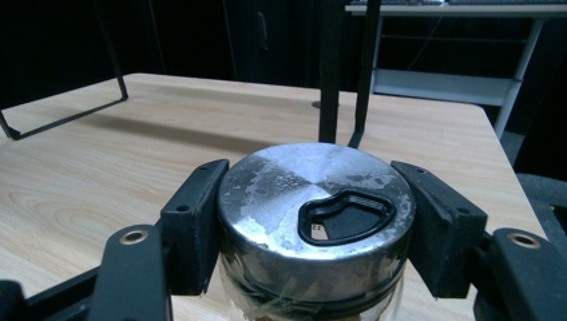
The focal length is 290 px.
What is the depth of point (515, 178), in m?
0.29
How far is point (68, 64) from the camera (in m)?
1.17
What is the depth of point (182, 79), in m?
0.68
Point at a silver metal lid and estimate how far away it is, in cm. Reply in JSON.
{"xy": [294, 268], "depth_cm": 6.4}
